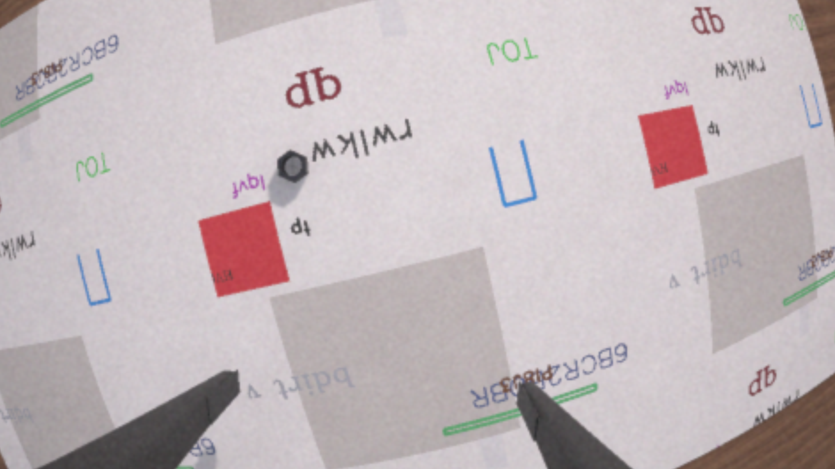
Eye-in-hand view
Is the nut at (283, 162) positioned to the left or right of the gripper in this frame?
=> left
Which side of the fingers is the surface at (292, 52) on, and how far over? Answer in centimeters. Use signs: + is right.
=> -3.2
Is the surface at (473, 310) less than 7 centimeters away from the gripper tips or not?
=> Yes
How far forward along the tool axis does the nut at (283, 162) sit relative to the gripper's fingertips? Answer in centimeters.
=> 2.4
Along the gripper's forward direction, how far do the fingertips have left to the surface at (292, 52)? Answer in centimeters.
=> 2.8
